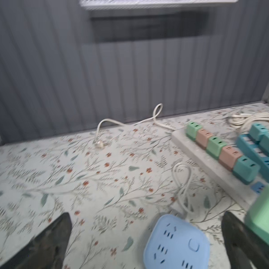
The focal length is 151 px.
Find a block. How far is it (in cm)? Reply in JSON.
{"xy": [246, 170], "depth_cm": 32.7}
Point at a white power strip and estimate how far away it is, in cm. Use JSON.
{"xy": [193, 149], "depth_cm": 44.0}
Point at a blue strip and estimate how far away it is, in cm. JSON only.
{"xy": [266, 160], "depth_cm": 39.4}
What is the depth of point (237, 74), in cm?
65.2
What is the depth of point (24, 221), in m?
0.330
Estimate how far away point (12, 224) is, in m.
0.325
